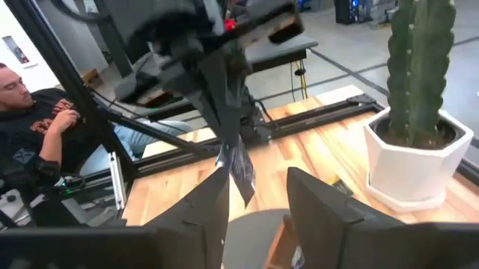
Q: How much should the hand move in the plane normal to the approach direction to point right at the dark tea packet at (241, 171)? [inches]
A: left by 0.3 in; down by 1.9 in
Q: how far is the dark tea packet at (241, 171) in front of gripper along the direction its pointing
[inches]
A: approximately 3.7 in
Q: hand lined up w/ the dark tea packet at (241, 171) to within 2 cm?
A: no
